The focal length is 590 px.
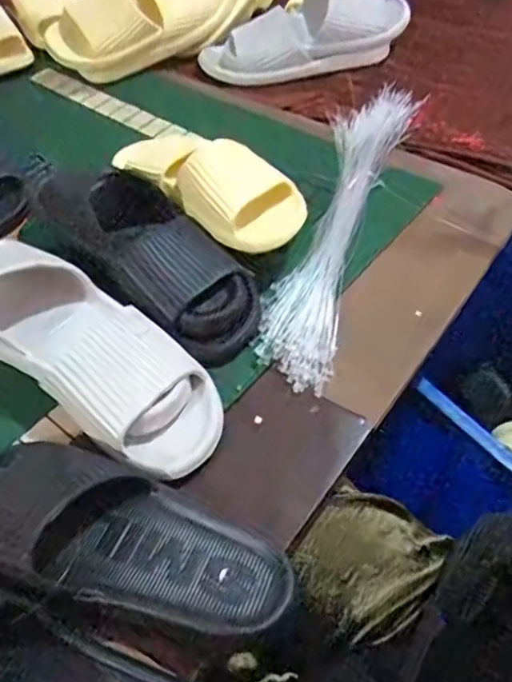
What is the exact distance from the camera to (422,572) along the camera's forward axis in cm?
49.0

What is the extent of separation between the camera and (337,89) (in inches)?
31.84

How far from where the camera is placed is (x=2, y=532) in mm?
437

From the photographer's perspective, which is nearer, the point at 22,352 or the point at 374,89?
the point at 22,352

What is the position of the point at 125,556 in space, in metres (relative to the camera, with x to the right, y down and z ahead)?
(-0.093, 0.153, 0.421)

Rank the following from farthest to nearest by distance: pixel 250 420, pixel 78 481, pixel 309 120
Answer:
pixel 309 120 → pixel 250 420 → pixel 78 481

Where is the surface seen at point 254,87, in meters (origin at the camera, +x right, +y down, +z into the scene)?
(-0.003, -0.372, 0.867)

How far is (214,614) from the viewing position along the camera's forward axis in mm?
394

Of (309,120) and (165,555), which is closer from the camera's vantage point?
(165,555)

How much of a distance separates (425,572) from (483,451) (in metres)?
0.174

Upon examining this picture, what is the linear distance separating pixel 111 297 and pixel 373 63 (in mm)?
525

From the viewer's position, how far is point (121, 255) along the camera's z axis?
60.4 centimetres

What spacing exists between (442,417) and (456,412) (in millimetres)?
16

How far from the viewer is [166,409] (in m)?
0.487

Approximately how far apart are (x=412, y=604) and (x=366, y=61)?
0.683 metres

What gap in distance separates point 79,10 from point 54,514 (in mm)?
702

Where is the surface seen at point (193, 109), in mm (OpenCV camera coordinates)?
(-91, -333, 850)

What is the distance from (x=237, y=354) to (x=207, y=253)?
0.399ft

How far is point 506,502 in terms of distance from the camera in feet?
2.007

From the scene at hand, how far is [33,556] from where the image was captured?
0.422 meters

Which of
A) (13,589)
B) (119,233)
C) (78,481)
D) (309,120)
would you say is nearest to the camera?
(13,589)

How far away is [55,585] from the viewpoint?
40.7 centimetres

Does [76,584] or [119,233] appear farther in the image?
[119,233]
